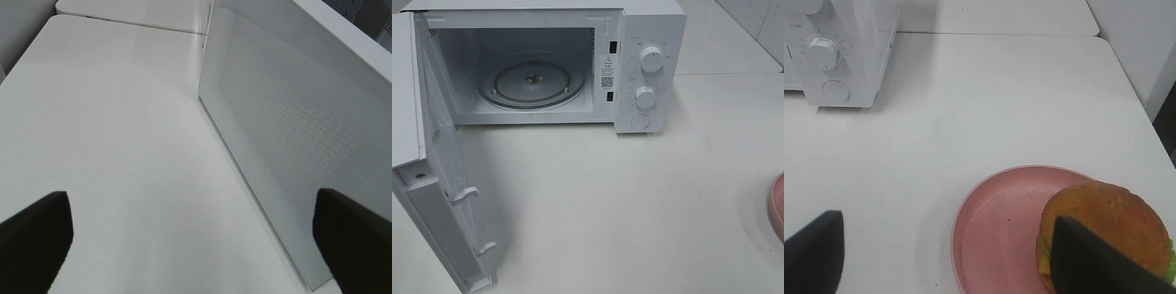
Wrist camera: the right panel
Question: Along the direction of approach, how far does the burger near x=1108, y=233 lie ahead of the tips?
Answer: 14.2 centimeters.

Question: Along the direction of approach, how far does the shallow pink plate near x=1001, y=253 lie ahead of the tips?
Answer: 19.9 centimeters.

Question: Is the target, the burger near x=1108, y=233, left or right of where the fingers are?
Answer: Right.

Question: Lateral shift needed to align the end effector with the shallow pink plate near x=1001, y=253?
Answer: 5.2 centimeters right.

